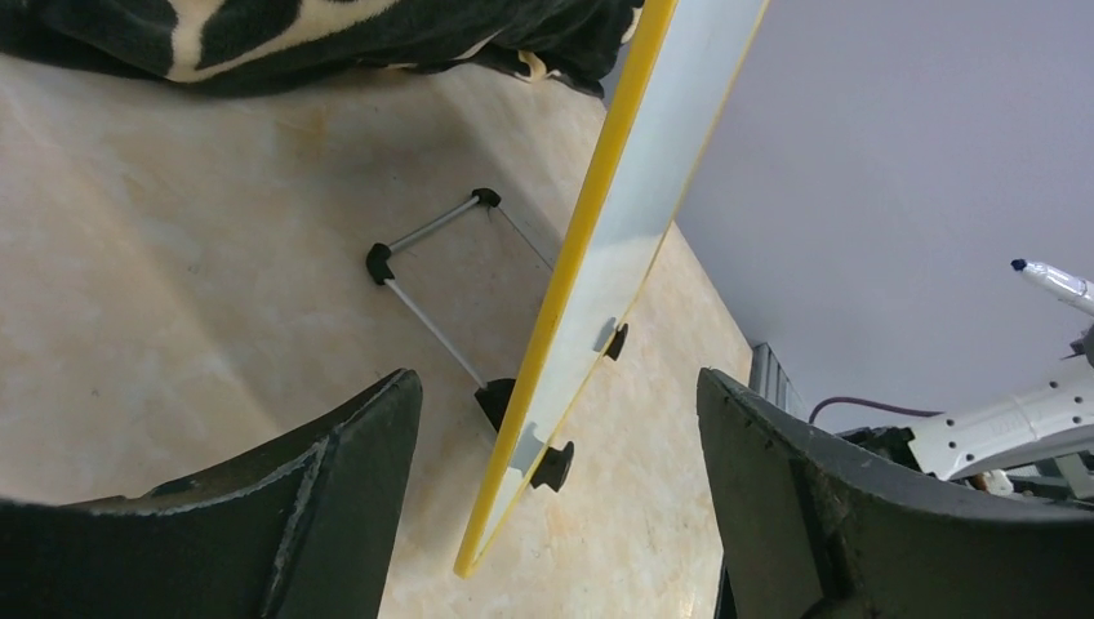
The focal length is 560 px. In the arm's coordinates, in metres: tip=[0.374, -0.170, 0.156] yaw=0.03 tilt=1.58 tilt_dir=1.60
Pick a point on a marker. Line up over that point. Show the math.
Marker: pixel (1068, 286)
Where the gripper would land: (306, 518)
Error right in the picture ≈ 0.144 m
Error up in the picture ≈ 0.053 m
Picture right, in the arm's axes = (cos(yaw), sin(yaw)) = (cos(0.03), sin(0.03)) = (1.000, 0.030)
Picture up, in the arm's axes = (-sin(yaw), cos(yaw)) = (-0.030, 1.000)
Move = error right · picture right + error up · picture up = 0.144 · (1.000, 0.030) + 0.053 · (-0.030, 1.000) = (0.142, 0.057) m
New position = tip + move = (0.374, -0.170) + (0.142, 0.057) = (0.516, -0.113) m
Length of the move = √(0.142² + 0.057²) = 0.153 m
Lined up before the move (within 0.02 m)? 0.153 ≥ 0.02, so no
